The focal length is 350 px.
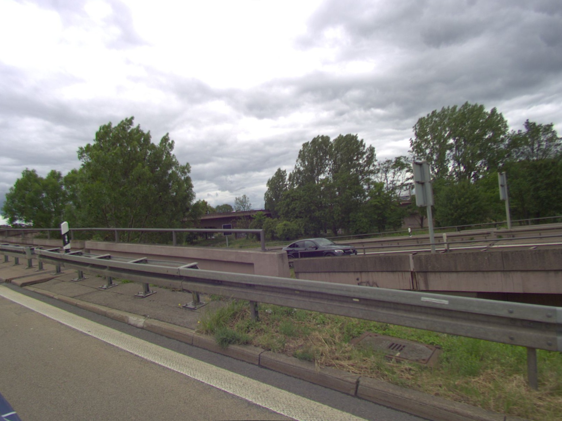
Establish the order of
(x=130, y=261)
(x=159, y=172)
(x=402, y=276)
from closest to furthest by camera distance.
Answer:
(x=130, y=261), (x=402, y=276), (x=159, y=172)

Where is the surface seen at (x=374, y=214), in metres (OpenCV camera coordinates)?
(16.55, 0.73, 63.43)

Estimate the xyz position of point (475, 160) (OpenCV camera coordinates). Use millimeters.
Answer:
(32270, -8080, 60539)

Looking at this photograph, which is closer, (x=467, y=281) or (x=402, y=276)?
(x=467, y=281)

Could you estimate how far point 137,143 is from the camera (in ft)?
50.2

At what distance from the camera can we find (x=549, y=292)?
393 inches

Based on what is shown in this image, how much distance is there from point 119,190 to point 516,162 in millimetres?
60997

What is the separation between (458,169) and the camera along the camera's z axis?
65.9 metres

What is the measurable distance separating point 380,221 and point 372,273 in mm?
53375

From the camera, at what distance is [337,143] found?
8046 cm

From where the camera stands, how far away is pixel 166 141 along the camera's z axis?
1545cm

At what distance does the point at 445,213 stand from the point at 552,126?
23.4 meters

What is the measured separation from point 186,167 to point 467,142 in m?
59.1

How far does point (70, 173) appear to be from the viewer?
29.7 m

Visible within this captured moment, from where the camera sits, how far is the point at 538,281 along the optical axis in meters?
10.1

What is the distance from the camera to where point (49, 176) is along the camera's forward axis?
27.2 m

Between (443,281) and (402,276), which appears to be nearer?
(443,281)

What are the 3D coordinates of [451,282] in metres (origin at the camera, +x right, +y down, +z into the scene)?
(5.44, 2.24, 11.65)

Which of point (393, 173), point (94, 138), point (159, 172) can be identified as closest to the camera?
point (159, 172)

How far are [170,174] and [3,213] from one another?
19.8m

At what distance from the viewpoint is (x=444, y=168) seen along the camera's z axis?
6412 cm

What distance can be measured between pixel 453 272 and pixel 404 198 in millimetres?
67666

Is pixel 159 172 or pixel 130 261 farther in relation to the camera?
pixel 159 172
